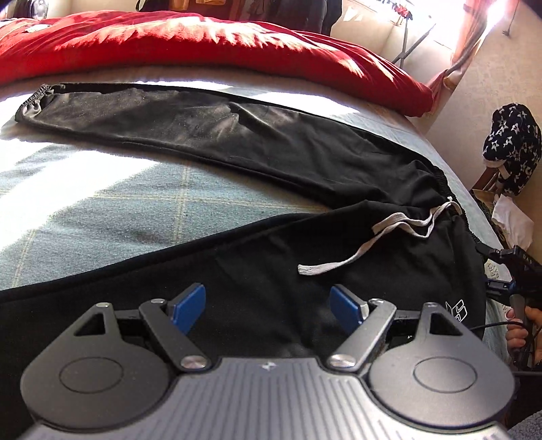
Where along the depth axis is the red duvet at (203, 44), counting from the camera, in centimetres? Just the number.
47
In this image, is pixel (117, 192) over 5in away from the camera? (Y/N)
Y
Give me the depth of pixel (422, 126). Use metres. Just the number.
1.66
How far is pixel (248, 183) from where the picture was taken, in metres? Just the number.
0.29
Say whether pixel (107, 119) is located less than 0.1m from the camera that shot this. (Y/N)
N
